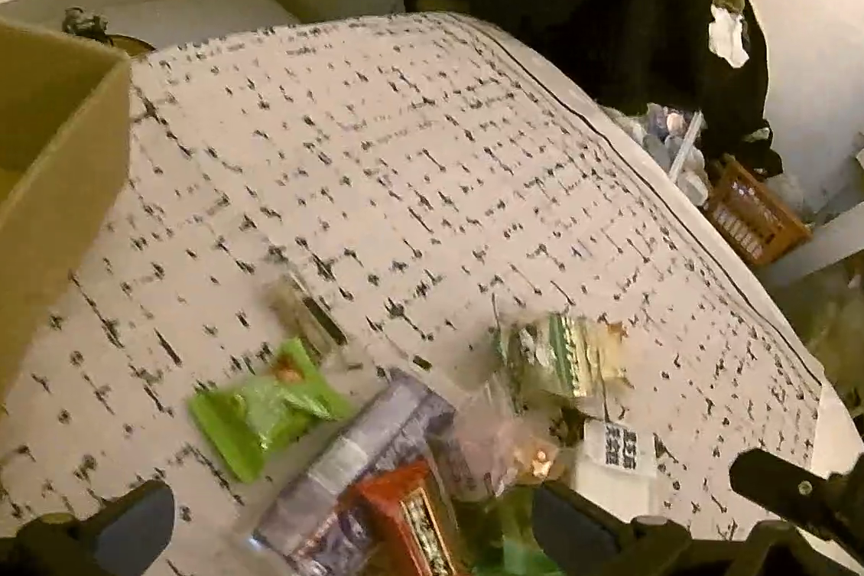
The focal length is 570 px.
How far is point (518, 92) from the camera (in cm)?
50.3
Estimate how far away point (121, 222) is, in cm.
28.7
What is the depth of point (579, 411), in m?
0.302
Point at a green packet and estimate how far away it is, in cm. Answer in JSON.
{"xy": [252, 418], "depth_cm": 22.9}
